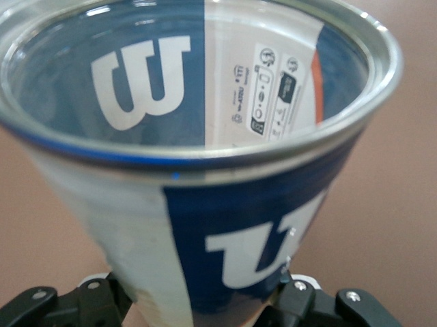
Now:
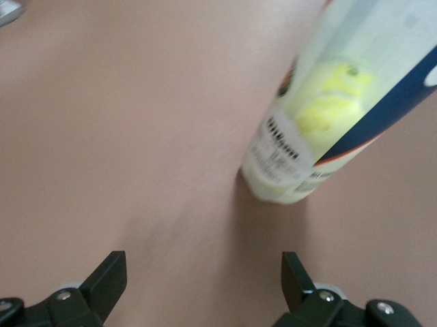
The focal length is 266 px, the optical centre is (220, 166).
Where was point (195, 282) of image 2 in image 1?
out of view
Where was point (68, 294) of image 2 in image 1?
on the gripper
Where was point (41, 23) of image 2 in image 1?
out of view
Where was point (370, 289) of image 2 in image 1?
out of view
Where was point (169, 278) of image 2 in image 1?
out of view
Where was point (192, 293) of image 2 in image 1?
out of view
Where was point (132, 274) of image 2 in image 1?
out of view
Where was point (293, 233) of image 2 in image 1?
out of view
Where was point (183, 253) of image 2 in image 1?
out of view
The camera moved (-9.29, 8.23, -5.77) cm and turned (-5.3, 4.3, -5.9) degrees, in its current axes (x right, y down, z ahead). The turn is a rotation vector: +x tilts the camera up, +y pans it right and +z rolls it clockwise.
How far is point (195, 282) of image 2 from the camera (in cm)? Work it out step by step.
Match in image 1: out of view, so can't triangulate
Estimated depth ≈ 20.7 cm
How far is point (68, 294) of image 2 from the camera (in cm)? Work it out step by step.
Match in image 1: it moves with the camera, so can't triangulate
Estimated depth ≈ 10.4 cm
